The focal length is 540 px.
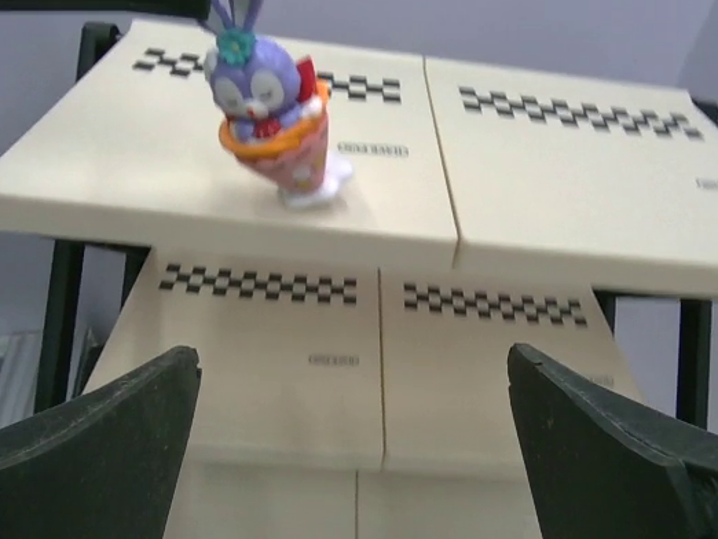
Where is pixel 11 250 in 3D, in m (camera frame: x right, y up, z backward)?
(-0.411, 0.022, -0.645)

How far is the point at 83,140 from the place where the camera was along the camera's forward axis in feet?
0.96

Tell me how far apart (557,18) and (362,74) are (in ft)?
1.02

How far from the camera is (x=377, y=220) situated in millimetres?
266

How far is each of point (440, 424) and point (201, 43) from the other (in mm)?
346

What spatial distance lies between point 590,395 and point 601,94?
15.96 inches

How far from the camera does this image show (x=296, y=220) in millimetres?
259

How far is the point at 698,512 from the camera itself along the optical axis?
2.38 inches

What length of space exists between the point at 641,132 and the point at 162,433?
0.40 m

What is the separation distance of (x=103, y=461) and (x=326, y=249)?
6.96 inches

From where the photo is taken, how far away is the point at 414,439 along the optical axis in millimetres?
402

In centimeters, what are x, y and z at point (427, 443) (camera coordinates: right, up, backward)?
(5.1, -13.1, -40.0)

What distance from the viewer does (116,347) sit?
0.44 metres

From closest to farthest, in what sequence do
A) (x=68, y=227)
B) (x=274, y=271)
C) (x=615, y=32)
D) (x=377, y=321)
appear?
(x=68, y=227) < (x=377, y=321) < (x=274, y=271) < (x=615, y=32)

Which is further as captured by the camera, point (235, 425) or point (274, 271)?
point (274, 271)

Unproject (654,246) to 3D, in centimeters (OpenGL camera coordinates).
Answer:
(15.3, 1.2, -27.6)

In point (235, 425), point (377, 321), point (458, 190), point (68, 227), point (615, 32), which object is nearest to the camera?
point (68, 227)

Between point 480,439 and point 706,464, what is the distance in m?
0.36

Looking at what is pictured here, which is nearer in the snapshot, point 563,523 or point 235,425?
point 563,523

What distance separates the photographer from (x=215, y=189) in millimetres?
274

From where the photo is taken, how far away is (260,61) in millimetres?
209

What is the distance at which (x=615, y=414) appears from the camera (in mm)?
91

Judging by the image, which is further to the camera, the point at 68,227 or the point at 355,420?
the point at 355,420
